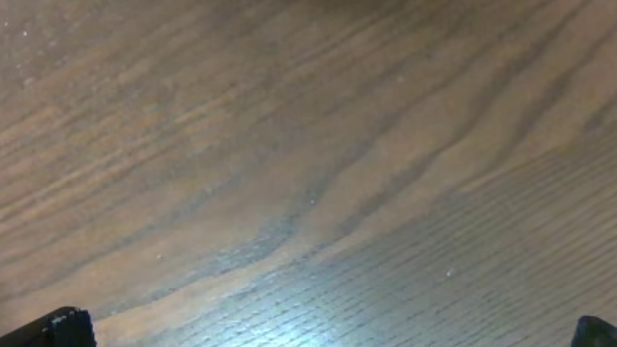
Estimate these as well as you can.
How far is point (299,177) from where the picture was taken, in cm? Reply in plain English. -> Point (299,177) is at a depth of 23.3 cm.
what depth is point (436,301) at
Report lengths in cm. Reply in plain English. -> From the lens, point (436,301) is about 23.7 cm away.
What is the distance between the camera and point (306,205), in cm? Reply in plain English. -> The depth of point (306,205) is 23.4 cm.
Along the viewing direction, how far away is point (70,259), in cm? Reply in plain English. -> Looking through the camera, point (70,259) is about 23.8 cm away.
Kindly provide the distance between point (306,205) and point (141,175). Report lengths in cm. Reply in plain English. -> The estimated distance from point (141,175) to point (306,205) is 7.8 cm.
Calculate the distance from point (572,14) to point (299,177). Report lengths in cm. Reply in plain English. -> distance from point (572,14) to point (299,177) is roughly 14.7 cm
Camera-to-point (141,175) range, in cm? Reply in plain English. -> Relative to the camera, point (141,175) sits at a depth of 23.4 cm.
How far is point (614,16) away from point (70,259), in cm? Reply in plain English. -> The segment joining point (614,16) and point (70,259) has a length of 27.7 cm.
